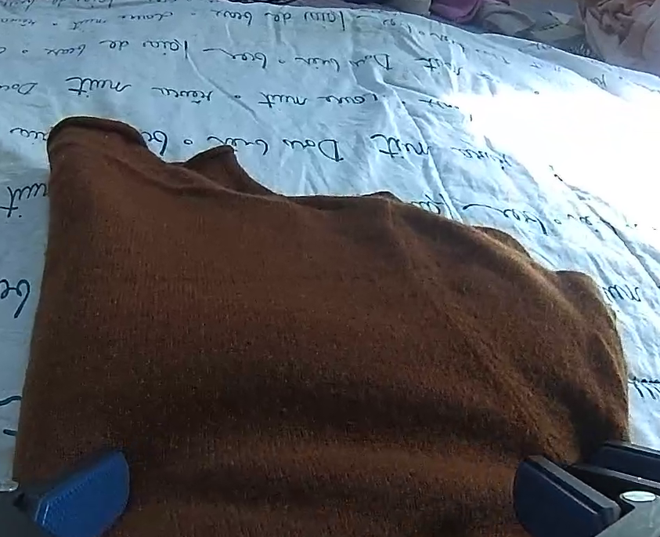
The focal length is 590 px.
* **deeper of point (199, 425) and point (650, 260):** point (650, 260)
* **real distance point (650, 260) to point (100, 161):** 316 millimetres
* **far object point (62, 405) vs point (596, 222):** point (596, 222)
* **point (100, 161) or point (639, 22) nearer camera:** point (100, 161)
* **depth reading for point (328, 64):** 460 millimetres
* **estimated 3D distance, point (62, 405) to point (596, 222):** 330 millimetres
* **Euclidean point (199, 425)–point (328, 64):** 382 millimetres
